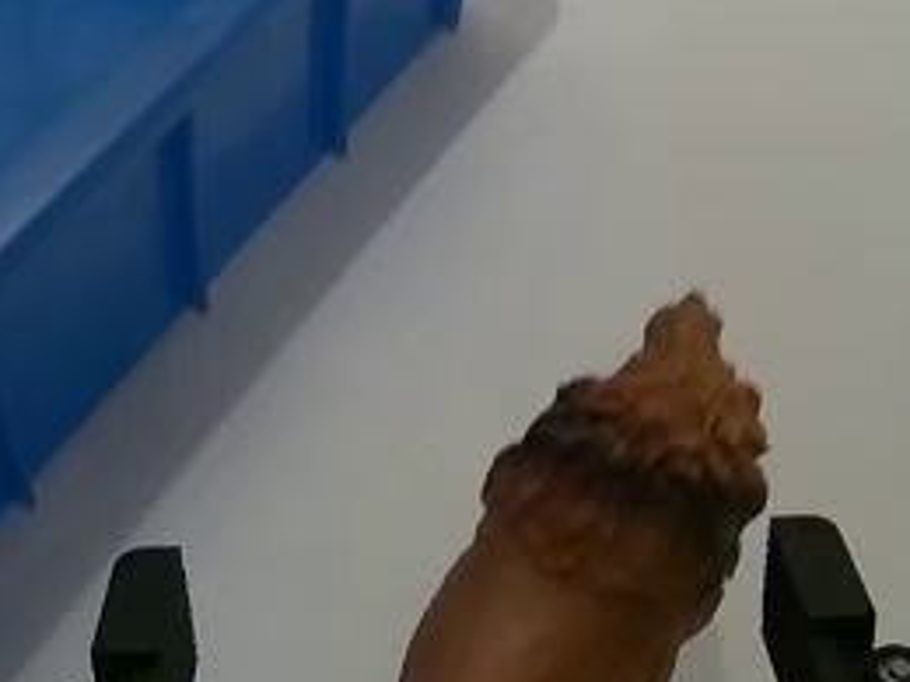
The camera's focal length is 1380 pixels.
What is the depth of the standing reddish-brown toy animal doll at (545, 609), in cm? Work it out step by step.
Physical size ≈ 3.1 cm
Endpoints: (459, 560), (668, 681)
Size in pixels = sqrt((668 - 459)^2 + (681 - 560)^2) = 241 px
Depth = focal length * physical size / size in pixels = 1380 * 3.1 / 241 = 17.8 cm
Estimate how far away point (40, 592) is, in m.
0.22
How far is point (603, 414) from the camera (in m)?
0.17
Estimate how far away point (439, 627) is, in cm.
17.3
